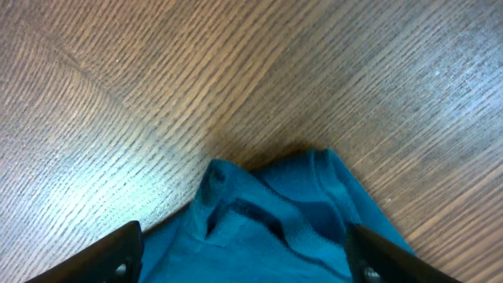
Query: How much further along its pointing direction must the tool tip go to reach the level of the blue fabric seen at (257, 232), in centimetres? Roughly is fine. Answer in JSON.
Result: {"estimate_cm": 2}
